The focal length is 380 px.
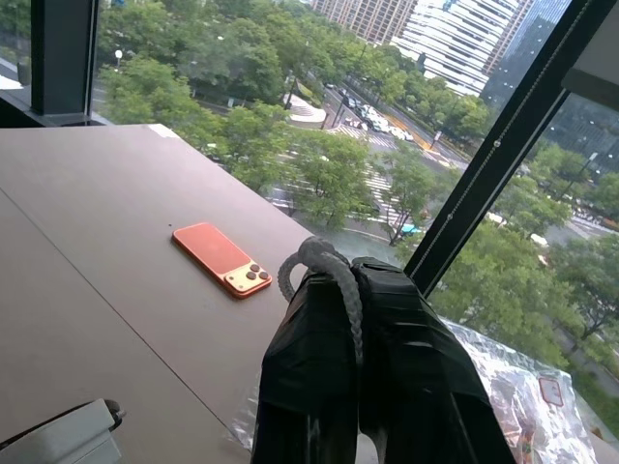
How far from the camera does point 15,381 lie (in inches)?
11.76

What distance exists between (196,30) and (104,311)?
940 millimetres

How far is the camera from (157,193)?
63.2 cm

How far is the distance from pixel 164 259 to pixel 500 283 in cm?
71.3

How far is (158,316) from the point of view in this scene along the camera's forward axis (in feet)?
1.362

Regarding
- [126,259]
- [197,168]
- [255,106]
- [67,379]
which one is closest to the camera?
[67,379]

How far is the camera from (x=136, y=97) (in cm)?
119.3

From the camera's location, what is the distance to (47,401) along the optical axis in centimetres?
29.6

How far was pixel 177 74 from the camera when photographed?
1.159 meters

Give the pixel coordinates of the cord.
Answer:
(349, 294)

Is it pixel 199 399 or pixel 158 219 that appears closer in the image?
pixel 199 399

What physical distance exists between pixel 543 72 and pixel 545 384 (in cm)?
43.3

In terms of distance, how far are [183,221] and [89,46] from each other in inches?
27.38

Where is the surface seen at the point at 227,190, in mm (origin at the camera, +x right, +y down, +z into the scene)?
(-133, -72, 729)

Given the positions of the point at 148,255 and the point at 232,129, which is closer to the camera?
the point at 148,255

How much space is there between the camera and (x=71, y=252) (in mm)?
442

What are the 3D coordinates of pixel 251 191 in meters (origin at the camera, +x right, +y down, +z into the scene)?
(-0.091, -0.073, 0.760)

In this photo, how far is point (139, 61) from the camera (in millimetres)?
1155
